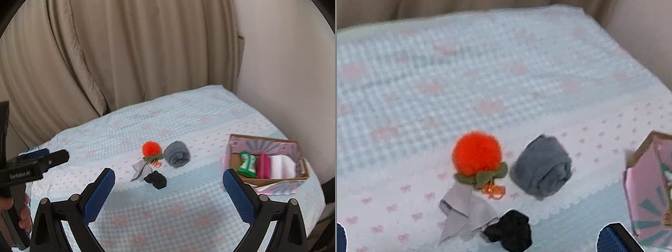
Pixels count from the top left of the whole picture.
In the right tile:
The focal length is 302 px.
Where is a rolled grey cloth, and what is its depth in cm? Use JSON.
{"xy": [541, 166], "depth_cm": 44.1}
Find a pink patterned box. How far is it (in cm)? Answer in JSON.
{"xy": [648, 201], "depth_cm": 43.5}
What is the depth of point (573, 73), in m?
0.69
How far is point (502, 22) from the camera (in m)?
0.73
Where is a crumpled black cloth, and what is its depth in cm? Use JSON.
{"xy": [509, 230], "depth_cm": 40.3}
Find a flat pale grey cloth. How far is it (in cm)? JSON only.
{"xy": [466, 213], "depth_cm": 42.8}
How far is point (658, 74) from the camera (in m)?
0.90
